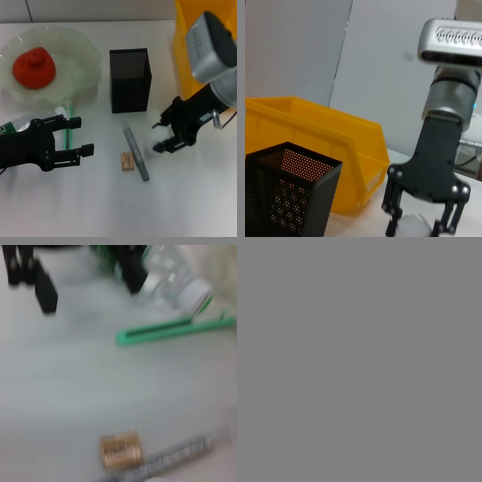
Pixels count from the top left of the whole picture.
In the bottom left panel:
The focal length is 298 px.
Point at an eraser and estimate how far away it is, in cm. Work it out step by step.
Pixel: (120, 449)
Edge pixels: (101, 454), (141, 447)
Apparent size = √((141 - 101)² + (454 - 447)²) = 41 px
Real size ≈ 3.2 cm
Depth = focal length × real size / apparent size = 298 × 3.2 / 41 = 23.3 cm
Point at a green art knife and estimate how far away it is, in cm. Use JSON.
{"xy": [176, 329], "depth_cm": 29.8}
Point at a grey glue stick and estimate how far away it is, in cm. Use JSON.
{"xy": [168, 458], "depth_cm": 23.7}
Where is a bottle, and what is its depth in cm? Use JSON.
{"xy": [168, 272], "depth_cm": 29.9}
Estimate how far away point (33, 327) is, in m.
0.33
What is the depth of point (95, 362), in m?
0.30
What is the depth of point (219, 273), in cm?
33.5
